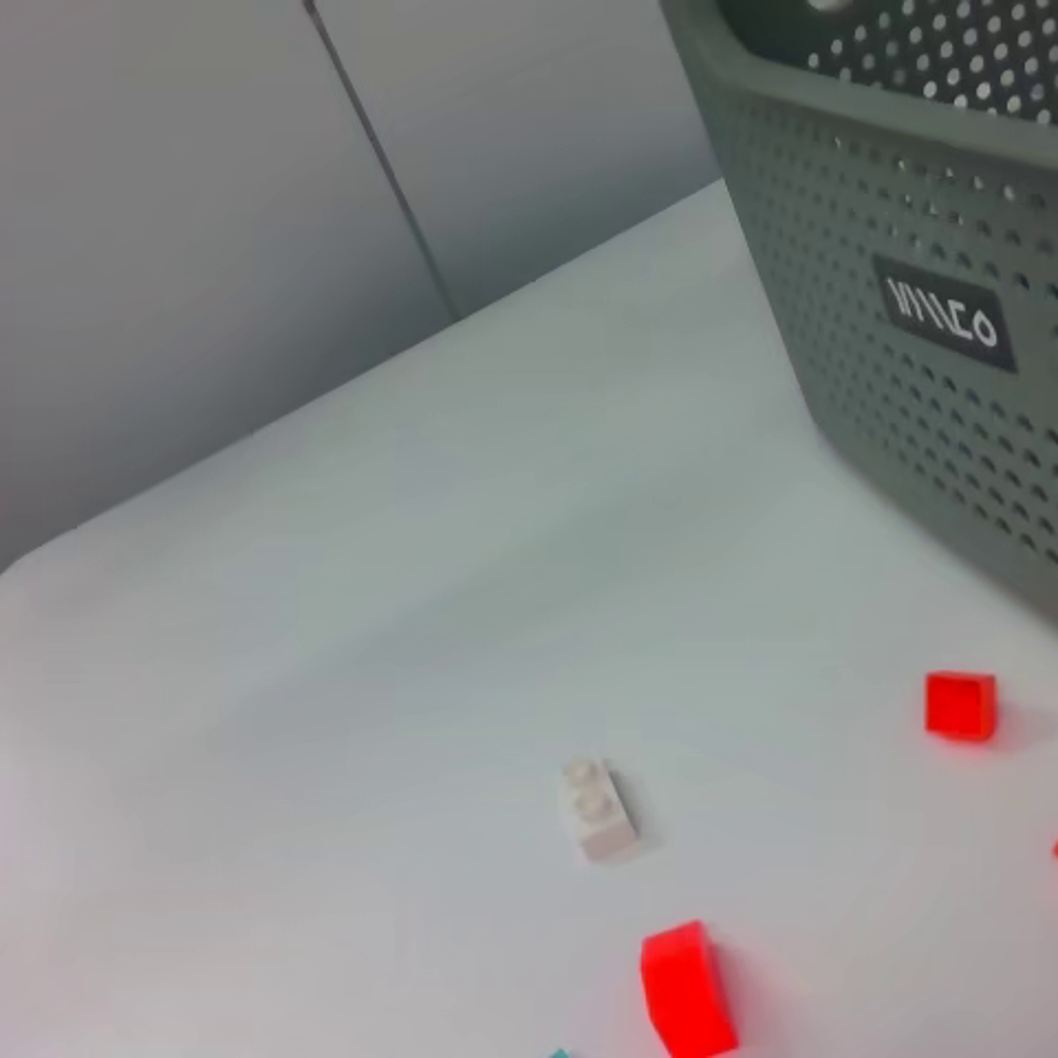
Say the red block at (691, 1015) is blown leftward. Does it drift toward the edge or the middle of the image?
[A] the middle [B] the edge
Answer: A
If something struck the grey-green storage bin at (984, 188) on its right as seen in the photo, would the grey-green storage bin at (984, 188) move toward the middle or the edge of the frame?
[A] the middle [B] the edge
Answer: A
